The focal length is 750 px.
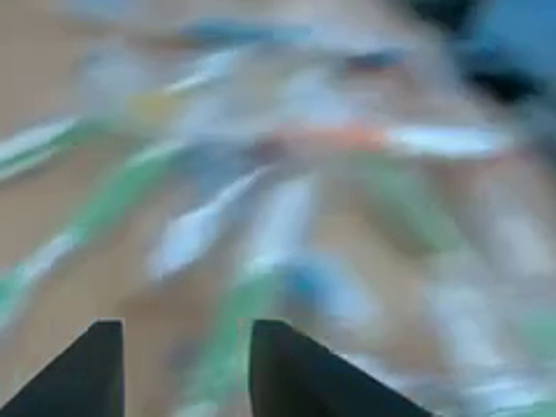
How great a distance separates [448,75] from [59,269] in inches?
10.73

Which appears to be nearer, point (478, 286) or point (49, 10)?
point (478, 286)

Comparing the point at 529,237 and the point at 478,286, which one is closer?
the point at 478,286

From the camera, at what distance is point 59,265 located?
247 millimetres

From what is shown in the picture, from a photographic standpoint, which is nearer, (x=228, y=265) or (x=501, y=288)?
(x=228, y=265)

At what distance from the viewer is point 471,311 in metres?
0.288

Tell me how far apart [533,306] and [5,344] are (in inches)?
7.74

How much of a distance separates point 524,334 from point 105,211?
156mm

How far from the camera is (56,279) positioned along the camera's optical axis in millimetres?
244

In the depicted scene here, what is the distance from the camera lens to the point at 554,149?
16.20 inches

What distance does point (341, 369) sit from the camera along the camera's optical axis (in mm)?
90

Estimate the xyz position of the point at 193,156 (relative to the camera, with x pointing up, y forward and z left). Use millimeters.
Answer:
(21, 307, 35)

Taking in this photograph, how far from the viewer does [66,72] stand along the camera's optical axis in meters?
0.343

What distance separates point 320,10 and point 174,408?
1.027ft

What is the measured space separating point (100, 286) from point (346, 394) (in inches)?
7.07

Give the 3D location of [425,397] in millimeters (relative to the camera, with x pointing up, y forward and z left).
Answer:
(-59, 246, -44)

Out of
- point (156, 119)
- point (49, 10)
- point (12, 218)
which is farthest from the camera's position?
point (49, 10)

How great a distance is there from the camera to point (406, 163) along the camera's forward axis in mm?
337

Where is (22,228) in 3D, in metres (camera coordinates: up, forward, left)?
(-0.007, 0.258, 0.092)

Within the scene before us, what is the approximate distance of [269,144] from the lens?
0.317m

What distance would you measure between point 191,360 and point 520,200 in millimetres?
193

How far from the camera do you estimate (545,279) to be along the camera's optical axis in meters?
0.322

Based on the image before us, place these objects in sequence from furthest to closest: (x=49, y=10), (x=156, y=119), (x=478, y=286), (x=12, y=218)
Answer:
(x=49, y=10) → (x=156, y=119) → (x=478, y=286) → (x=12, y=218)
